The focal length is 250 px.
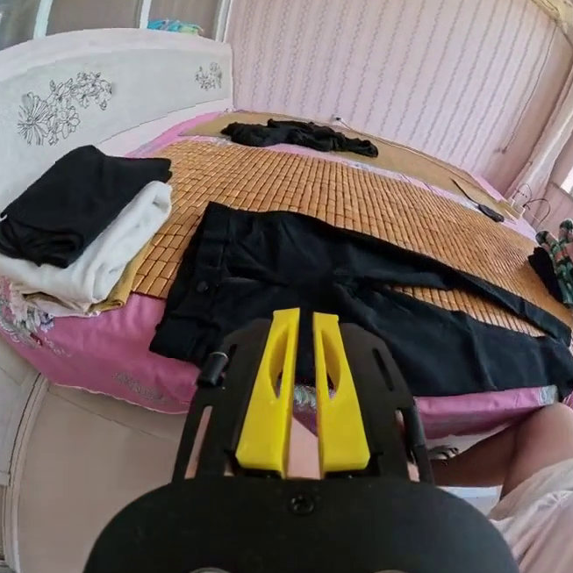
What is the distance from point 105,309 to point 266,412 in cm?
41.5

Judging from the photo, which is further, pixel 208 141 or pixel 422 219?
pixel 208 141

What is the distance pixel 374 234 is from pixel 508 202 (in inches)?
60.55

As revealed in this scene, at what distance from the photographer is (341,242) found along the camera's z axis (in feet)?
1.682

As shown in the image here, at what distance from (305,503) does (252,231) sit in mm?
481

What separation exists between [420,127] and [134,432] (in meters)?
2.599

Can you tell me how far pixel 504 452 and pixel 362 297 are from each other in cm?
54.4

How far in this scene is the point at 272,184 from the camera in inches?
28.64

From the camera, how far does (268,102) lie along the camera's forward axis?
5.619 ft

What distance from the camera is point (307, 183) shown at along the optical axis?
0.768 meters

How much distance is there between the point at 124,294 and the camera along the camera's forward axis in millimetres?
371

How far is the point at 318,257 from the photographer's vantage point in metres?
0.462

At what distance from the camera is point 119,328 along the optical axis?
0.348 m

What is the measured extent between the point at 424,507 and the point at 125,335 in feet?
1.389

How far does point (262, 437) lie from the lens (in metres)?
0.063

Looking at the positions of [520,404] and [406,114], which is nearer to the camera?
[520,404]

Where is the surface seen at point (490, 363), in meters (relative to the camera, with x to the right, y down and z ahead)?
(0.387, 0.140, 0.353)

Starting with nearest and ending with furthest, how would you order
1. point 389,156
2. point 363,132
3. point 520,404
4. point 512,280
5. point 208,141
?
point 520,404 < point 512,280 < point 208,141 < point 389,156 < point 363,132

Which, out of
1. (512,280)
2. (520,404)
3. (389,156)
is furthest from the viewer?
(389,156)

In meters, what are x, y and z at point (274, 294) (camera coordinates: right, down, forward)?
(-0.019, 0.012, 0.388)

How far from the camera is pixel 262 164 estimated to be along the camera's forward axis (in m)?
0.854

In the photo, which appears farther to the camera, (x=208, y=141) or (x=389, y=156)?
(x=389, y=156)

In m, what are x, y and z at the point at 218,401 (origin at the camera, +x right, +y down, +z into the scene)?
(-0.023, 0.037, 0.074)
